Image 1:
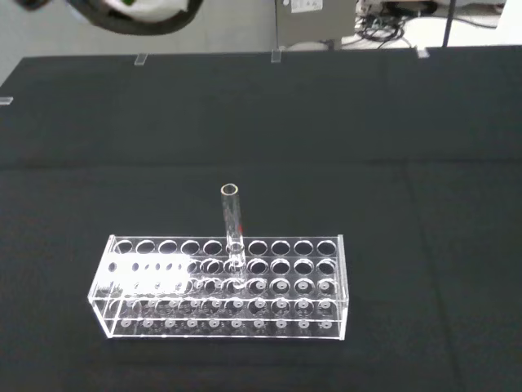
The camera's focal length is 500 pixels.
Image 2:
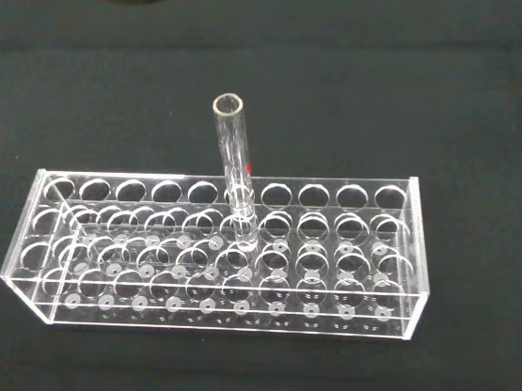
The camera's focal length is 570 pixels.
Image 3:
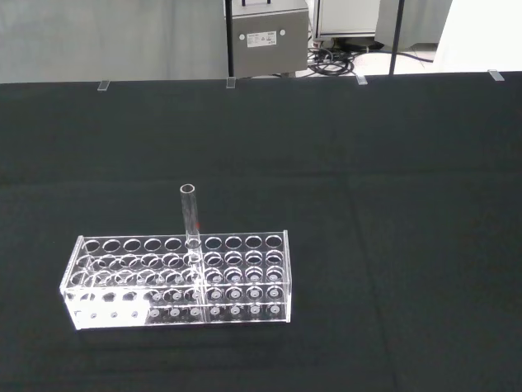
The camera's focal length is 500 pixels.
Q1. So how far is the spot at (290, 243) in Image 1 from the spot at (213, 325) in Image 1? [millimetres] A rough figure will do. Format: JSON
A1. {"answer_mm": 120}

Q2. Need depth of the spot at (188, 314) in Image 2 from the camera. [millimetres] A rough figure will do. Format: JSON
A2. {"answer_mm": 395}

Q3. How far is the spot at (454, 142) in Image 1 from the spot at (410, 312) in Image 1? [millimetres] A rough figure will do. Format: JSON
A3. {"answer_mm": 316}

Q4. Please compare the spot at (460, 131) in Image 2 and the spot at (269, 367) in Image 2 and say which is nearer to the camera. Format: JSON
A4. {"answer": "spot at (269, 367) in Image 2"}

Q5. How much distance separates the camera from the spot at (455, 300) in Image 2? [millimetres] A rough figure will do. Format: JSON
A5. {"answer_mm": 395}

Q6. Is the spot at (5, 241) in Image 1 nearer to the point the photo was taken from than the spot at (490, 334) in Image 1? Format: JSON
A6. {"answer": false}

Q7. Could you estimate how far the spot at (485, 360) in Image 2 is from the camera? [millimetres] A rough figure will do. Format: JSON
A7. {"answer_mm": 370}

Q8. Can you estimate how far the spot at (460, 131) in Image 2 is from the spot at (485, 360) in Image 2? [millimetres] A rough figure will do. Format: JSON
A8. {"answer_mm": 194}

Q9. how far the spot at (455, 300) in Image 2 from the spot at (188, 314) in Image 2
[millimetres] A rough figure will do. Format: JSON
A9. {"answer_mm": 183}

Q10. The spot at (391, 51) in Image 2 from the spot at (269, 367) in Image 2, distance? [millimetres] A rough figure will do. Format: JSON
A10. {"answer_mm": 317}

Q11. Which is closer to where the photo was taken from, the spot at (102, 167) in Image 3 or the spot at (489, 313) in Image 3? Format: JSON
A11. {"answer": "spot at (489, 313) in Image 3"}

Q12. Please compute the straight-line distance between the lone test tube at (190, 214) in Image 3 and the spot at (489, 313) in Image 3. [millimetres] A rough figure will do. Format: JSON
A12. {"answer_mm": 373}

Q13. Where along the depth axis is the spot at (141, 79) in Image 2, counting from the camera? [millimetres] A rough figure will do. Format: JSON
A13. {"answer_mm": 533}

